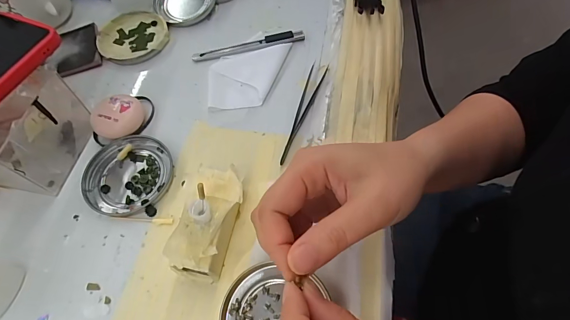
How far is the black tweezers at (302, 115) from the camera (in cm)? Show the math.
Edge pixels: (328, 65), (279, 164)
Real size parallel to the image plane: about 11.0 cm
Size in the image = sqrt((328 - 279)^2 + (164 - 65)^2) = 110 px
Focal length: about 340 px
Depth = focal length * real size / size in the image = 340 * 11.0 / 110 = 34.0 cm
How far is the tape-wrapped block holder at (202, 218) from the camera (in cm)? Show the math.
Edge pixels: (231, 168), (198, 278)
Real size parallel to the image plane: about 9.0 cm
Size in the image = sqrt((231 - 198)^2 + (278 - 168)^2) = 115 px
Depth = focal length * real size / size in the image = 340 * 9.0 / 115 = 26.6 cm
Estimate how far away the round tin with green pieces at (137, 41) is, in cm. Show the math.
Edge pixels: (96, 37), (169, 37)
Real size parallel to the image plane: about 8.6 cm
Size in the image = 169 - 96 = 73 px
Depth = focal length * real size / size in the image = 340 * 8.6 / 73 = 40.1 cm
